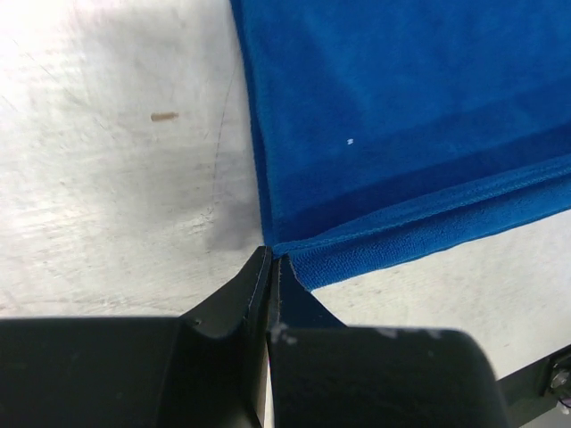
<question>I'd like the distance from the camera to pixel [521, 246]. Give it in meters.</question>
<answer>0.312 m.</answer>
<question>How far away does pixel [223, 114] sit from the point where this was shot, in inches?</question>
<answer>6.8 in.</answer>
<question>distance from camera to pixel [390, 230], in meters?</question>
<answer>0.184 m.</answer>
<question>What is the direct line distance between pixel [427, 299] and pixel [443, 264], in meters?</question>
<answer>0.034 m.</answer>
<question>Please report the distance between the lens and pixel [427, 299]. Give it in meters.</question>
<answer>0.293 m.</answer>
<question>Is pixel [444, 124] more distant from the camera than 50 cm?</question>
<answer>No.</answer>
